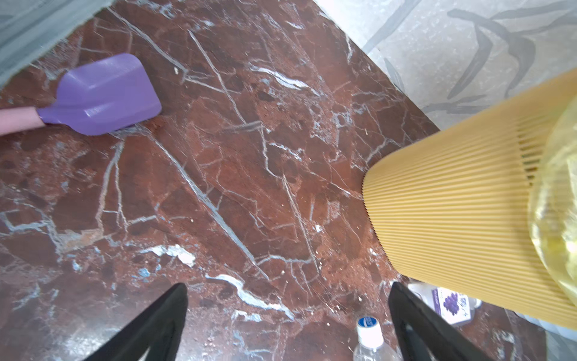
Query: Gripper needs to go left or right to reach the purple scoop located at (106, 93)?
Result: left
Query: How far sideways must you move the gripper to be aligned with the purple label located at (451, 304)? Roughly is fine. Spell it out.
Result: two hundred seventy-eight millimetres to the right
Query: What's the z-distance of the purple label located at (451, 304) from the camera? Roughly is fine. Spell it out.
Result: three hundred forty millimetres
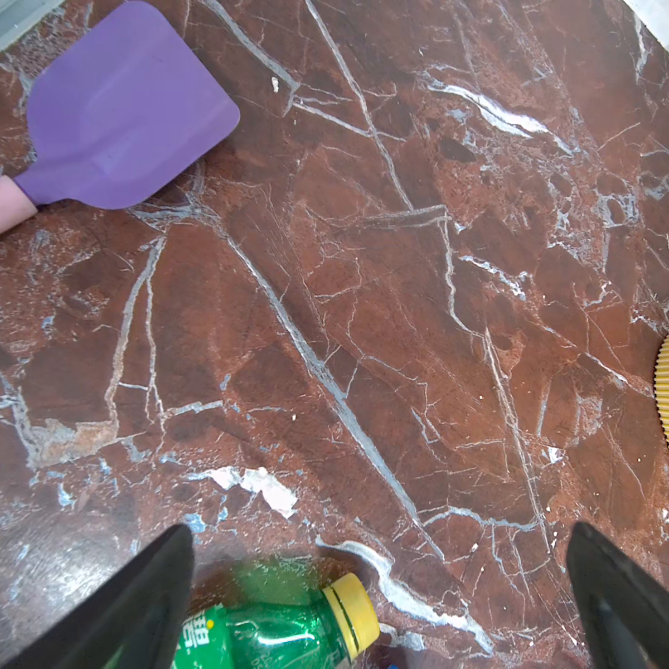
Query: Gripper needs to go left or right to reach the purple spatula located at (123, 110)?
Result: left
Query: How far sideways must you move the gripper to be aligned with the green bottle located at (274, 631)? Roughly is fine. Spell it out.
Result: forty-six millimetres to the left
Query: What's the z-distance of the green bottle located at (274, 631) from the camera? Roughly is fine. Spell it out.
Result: one hundred sixty-seven millimetres
